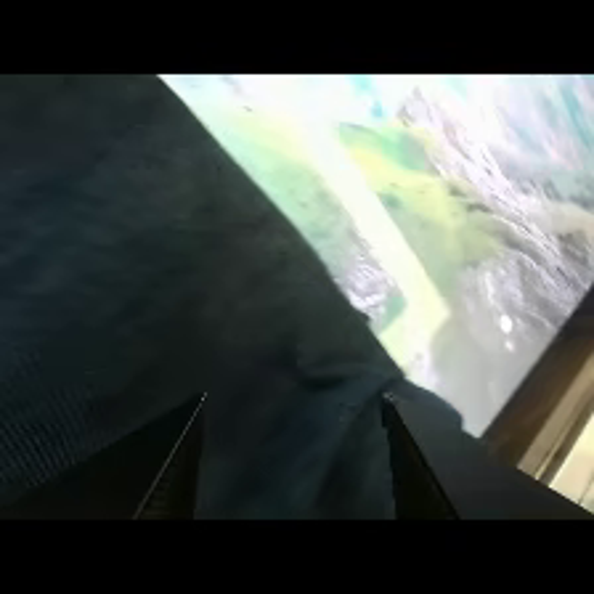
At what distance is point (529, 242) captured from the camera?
454 mm

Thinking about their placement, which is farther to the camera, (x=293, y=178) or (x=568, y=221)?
(x=568, y=221)

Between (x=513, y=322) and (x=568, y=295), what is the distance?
0.069 m

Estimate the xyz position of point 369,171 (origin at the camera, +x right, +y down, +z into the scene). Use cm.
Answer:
(5.5, -8.2, 38.2)

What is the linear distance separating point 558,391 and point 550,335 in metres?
0.040

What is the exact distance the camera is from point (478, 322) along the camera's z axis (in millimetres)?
416

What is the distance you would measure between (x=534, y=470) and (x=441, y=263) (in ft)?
0.519

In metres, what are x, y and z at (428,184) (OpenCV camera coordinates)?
(0.096, -0.079, 0.407)

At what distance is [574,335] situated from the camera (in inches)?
18.52

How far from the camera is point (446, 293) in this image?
1.320 feet

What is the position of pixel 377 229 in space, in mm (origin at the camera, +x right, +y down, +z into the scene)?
(59, -46, 379)

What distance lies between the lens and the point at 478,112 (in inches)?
17.50

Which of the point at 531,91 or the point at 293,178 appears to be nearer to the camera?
the point at 293,178

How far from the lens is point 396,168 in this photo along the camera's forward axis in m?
0.394

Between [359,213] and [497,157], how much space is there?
139mm

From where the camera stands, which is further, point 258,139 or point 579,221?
point 579,221

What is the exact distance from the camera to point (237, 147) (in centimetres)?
33.4

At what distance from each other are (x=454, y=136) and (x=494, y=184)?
45 mm

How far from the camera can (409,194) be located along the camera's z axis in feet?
1.303

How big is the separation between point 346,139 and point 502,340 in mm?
172

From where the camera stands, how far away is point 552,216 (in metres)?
0.472
